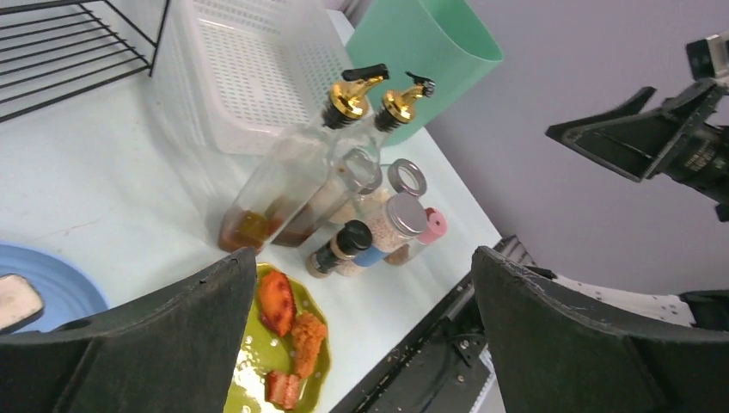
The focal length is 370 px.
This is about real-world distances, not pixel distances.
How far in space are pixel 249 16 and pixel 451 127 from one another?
1.694 feet

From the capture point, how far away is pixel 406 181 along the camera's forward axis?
22.65 inches

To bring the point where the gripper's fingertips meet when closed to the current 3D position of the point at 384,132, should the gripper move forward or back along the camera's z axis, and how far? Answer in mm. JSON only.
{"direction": "forward", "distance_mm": 209}

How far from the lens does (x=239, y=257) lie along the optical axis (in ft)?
0.428

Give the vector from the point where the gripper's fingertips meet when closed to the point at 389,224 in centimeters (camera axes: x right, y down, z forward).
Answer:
(2.9, 0.2, 29.9)

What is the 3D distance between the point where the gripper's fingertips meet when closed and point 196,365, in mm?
72

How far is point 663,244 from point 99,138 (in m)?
0.974

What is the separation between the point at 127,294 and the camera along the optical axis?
0.368 metres

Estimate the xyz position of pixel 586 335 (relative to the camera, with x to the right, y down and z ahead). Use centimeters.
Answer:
(4.2, 2.5, 7.1)

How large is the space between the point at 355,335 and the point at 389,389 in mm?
82

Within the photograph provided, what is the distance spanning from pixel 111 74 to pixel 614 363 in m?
0.595

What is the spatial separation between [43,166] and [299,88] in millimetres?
409

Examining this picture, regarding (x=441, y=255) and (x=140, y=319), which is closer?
(x=140, y=319)

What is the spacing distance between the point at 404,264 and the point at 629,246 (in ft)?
1.684

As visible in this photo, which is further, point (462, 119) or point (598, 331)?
point (462, 119)

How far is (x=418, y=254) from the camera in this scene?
23.79 inches

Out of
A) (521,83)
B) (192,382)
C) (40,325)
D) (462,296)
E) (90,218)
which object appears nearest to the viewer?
(192,382)

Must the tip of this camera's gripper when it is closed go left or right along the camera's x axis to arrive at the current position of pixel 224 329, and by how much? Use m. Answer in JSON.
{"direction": "left", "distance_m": 0.043}

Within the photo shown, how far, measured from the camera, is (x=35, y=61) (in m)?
0.427

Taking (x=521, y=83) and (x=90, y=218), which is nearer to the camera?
(x=90, y=218)

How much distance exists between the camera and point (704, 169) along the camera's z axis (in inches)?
14.16

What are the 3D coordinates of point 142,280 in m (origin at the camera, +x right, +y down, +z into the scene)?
(-0.234, 0.077, 0.382)

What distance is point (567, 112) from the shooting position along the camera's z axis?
0.767 m

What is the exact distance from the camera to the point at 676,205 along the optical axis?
70.5 cm

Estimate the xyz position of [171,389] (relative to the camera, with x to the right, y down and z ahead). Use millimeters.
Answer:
(-45, 42, 84)

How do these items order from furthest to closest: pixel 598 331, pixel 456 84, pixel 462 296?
pixel 462 296, pixel 456 84, pixel 598 331

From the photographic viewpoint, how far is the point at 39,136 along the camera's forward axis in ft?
1.283
